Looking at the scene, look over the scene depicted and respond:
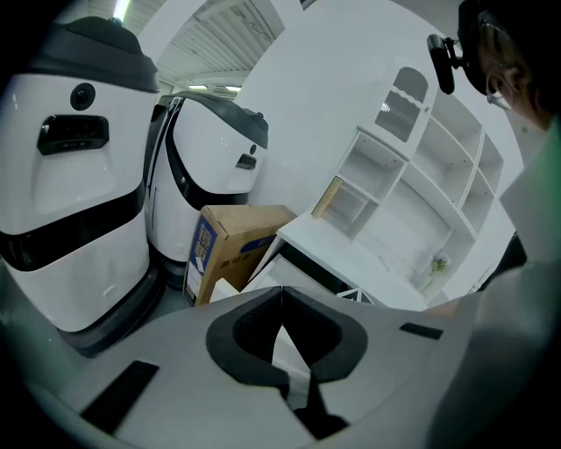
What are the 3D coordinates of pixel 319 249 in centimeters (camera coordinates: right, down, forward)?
(11.7, 7.9, 39.0)

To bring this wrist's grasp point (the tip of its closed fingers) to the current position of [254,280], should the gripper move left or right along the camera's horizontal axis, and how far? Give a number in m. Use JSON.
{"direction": "left", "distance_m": 0.079}

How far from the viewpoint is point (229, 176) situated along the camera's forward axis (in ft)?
1.91

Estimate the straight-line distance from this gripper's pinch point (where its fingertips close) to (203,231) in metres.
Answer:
0.41

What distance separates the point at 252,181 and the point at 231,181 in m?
0.22

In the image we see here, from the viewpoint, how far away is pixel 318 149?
82.8 cm

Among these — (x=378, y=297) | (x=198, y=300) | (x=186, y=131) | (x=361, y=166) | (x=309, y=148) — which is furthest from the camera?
(x=309, y=148)

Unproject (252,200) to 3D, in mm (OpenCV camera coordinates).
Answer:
(-234, -193, 1079)

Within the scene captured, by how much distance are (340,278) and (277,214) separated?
48.0cm

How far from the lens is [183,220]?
20.87 inches

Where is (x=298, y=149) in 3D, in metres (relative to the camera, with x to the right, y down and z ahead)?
(0.126, -0.534, 0.877)

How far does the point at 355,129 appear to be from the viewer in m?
0.52

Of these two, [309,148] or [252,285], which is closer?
[252,285]

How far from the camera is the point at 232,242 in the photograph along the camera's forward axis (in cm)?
40.8

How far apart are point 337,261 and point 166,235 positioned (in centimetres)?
76.8

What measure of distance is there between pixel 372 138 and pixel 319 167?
0.39 meters

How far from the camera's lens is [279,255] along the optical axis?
47.7cm

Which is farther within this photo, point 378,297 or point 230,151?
point 230,151

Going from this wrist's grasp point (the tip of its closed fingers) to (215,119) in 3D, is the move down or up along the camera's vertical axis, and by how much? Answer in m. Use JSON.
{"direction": "up", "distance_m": 0.448}

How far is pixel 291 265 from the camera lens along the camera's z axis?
0.46m

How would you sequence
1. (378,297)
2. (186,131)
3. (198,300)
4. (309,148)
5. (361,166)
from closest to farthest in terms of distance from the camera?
(378,297)
(186,131)
(198,300)
(361,166)
(309,148)

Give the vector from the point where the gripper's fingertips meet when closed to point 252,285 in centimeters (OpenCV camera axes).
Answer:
(-8.1, 10.4, 20.3)

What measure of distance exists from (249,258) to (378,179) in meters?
0.90

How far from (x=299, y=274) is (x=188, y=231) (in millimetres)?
545

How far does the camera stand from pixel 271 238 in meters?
0.63

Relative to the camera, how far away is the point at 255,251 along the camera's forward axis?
587 millimetres

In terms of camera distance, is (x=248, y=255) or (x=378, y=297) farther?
(x=248, y=255)
